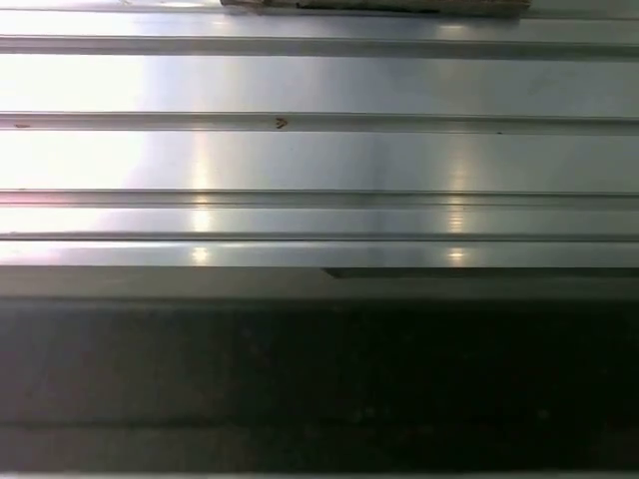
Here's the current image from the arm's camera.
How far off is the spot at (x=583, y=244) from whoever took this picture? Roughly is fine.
around 22 cm

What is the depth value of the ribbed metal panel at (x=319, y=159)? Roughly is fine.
around 21 cm

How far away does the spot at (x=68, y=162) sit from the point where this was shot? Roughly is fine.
around 20 cm

